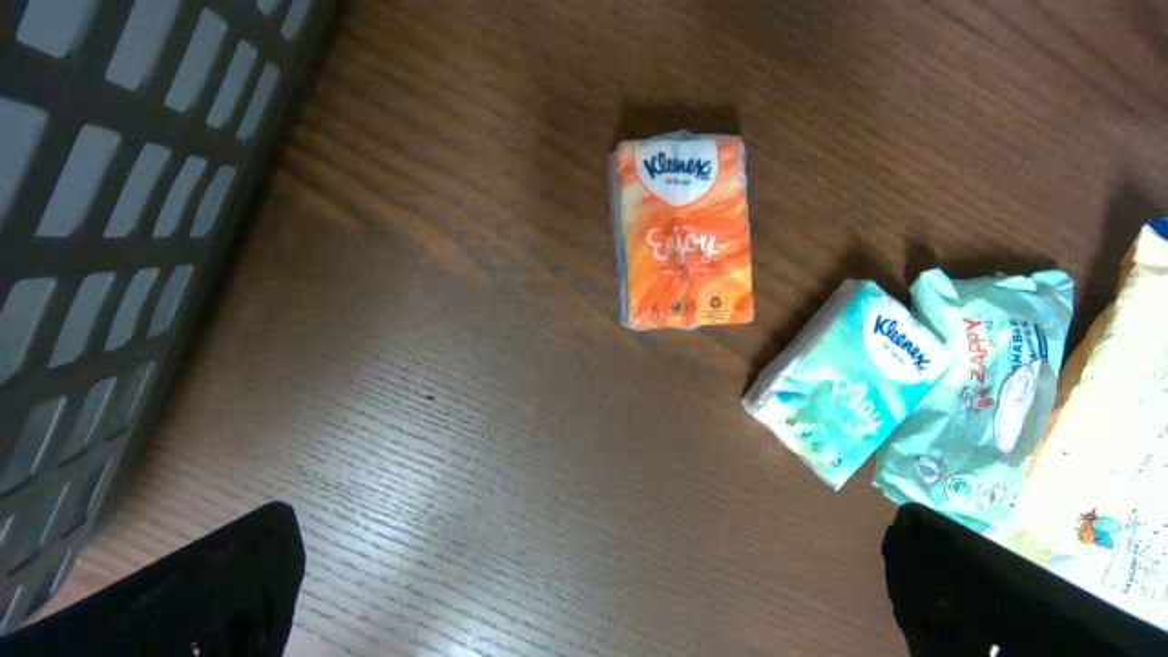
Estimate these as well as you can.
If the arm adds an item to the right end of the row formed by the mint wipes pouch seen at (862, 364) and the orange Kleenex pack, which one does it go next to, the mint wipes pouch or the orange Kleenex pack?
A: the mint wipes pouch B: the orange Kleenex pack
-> A: the mint wipes pouch
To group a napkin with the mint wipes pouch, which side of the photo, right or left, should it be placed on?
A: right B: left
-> A: right
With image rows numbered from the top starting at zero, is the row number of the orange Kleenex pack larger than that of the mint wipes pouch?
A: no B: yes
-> A: no
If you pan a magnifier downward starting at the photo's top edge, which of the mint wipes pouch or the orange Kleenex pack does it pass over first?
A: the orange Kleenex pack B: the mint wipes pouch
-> A: the orange Kleenex pack
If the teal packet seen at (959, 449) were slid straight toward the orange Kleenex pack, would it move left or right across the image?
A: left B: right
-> A: left
